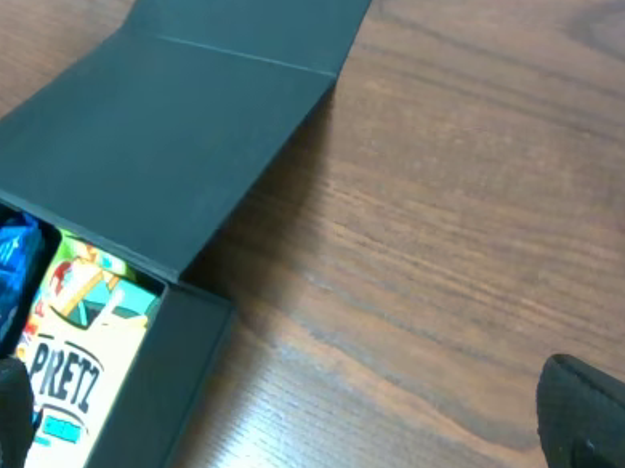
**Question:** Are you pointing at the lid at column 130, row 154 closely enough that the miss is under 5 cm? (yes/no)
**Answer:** No

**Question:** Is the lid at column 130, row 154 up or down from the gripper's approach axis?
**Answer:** Down

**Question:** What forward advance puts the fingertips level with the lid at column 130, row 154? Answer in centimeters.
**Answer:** 23.6 cm

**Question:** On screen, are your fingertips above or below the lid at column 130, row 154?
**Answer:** Below

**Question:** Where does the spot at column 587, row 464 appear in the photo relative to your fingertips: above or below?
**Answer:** Below

